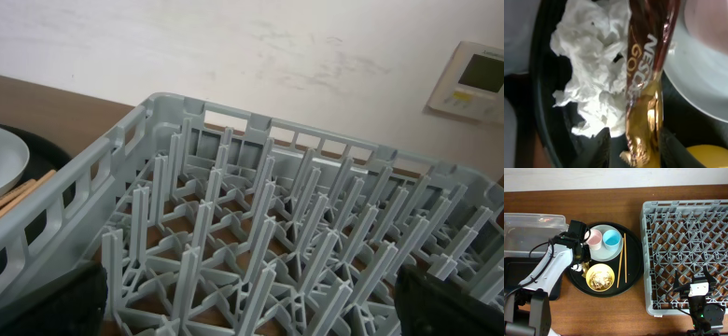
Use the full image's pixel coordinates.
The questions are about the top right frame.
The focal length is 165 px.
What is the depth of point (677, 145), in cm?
7.0
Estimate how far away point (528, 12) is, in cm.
12.7
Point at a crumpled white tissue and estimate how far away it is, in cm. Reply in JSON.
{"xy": [590, 62], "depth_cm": 11.2}
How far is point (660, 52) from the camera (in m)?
0.088
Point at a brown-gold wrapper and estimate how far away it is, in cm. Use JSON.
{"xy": [646, 72], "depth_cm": 9.5}
